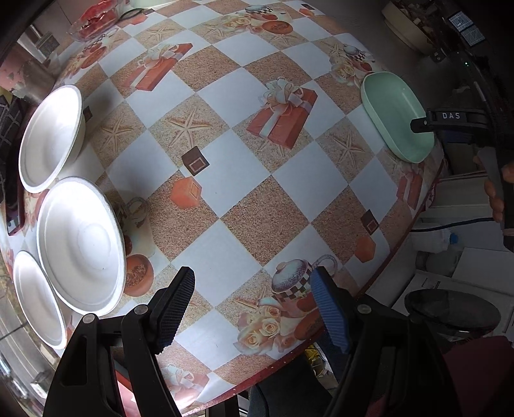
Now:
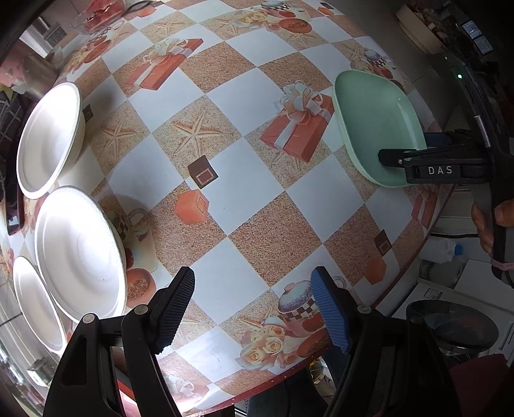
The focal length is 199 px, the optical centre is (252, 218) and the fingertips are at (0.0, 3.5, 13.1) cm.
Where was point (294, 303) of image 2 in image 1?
[287, 282]
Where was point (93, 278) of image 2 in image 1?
[92, 268]
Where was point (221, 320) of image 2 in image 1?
[217, 302]
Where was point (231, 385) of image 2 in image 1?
[231, 373]
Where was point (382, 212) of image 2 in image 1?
[366, 193]
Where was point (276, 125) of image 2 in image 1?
[261, 117]
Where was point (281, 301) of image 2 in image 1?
[274, 281]
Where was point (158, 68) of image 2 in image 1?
[152, 71]
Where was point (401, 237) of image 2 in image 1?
[388, 216]
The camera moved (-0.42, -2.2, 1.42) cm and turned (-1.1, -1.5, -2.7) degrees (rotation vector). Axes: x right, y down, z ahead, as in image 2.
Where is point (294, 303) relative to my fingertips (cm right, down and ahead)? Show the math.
In image 1: (287, 282)
Lens distortion: too large to triangulate
Depth by eye ~ 19.6 cm
Right of the camera ~ 4.5 cm
Down from the camera ~ 9.1 cm
Offset = (right, down, depth) - fingertips = (4.5, 9.1, 19.6) - (0.0, 3.5, 13.1) = (4.5, 5.6, 6.5) cm
Between the fingers? no
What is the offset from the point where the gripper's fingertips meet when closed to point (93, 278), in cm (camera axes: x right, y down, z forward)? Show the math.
In image 1: (92, 268)
Lens distortion: too large to triangulate
Depth by eye ~ 16.9 cm
Right of the camera ~ -18.8 cm
Down from the camera ~ 7.1 cm
Offset = (right, down, depth) - fingertips = (-18.8, 7.1, 16.9) - (0.0, 3.5, 13.1) = (-18.8, 3.6, 3.8) cm
Between the fingers? no
